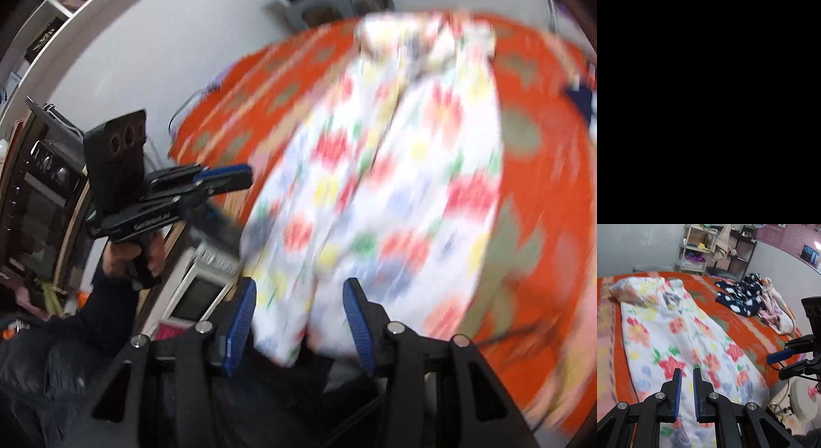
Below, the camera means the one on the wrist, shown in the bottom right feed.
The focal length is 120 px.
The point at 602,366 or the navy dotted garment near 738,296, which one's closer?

point at 602,366

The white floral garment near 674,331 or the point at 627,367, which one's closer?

point at 627,367

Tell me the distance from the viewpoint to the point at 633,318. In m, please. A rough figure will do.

0.25

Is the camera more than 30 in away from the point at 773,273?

yes

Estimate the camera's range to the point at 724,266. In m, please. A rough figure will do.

1.66

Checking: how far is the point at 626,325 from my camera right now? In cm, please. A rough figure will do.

23

